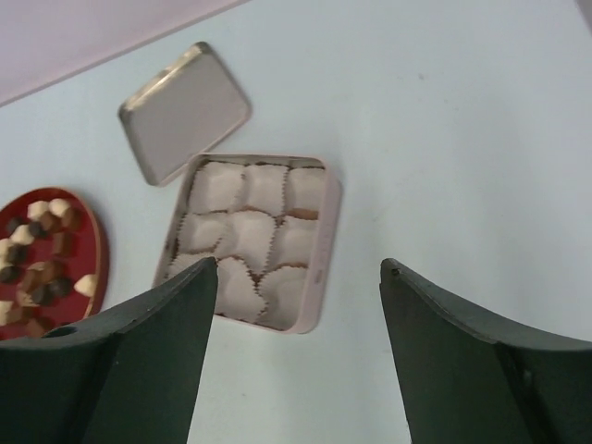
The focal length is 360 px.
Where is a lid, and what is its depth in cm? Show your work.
Location: (191, 105)
Edge pixels: (133, 151), (229, 75)
Apparent size = sqrt((229 - 133)^2 + (151 - 75)^2) = 122 px
Actual size: about 18.8 cm
Distance = focal length * actual size / apparent size = 360 * 18.8 / 122 = 55.5 cm
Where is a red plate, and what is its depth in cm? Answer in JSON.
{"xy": [89, 259], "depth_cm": 51.9}
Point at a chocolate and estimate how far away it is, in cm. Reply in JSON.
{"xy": [60, 287], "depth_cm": 50.5}
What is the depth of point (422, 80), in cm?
42.5
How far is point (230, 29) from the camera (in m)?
0.56
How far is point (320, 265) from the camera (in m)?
0.37
